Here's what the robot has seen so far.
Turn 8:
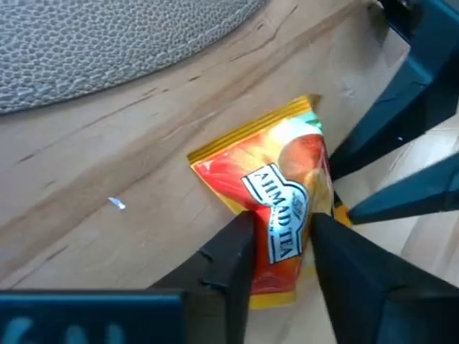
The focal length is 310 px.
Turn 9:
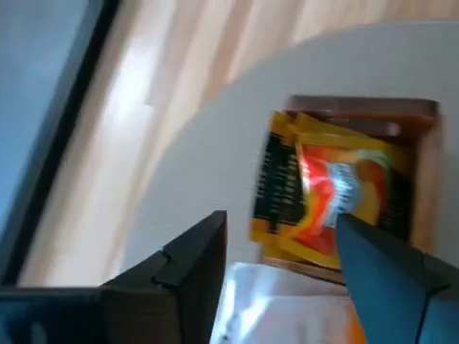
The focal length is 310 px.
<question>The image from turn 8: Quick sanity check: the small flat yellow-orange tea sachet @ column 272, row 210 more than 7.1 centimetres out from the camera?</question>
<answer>Yes.</answer>
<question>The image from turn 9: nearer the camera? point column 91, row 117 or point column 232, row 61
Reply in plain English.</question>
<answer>Between point column 91, row 117 and point column 232, row 61, the one closer to the camera is point column 232, row 61.</answer>
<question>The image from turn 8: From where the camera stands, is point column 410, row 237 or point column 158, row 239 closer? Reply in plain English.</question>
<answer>Comparing how far point column 410, row 237 and point column 158, row 239 are from the camera, the nearer is point column 158, row 239.</answer>
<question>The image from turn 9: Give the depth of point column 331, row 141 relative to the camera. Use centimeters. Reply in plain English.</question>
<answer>The distance from the camera to point column 331, row 141 is 14.7 centimetres.</answer>
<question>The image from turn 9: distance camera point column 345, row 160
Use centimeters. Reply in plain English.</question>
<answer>Along the camera's viewing axis, point column 345, row 160 is 14.2 centimetres out.</answer>
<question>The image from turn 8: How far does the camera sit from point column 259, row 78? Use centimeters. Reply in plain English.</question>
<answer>The estimated depth of point column 259, row 78 from the camera is 11.9 centimetres.</answer>
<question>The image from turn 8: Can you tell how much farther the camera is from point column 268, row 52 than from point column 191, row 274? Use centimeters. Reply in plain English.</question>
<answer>From the viewpoint, point column 268, row 52 is farther than point column 191, row 274 by approximately 5.9 centimetres.</answer>
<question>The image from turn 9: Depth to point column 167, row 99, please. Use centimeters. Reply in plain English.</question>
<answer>The distance between the lens and point column 167, row 99 is 27.3 centimetres.</answer>
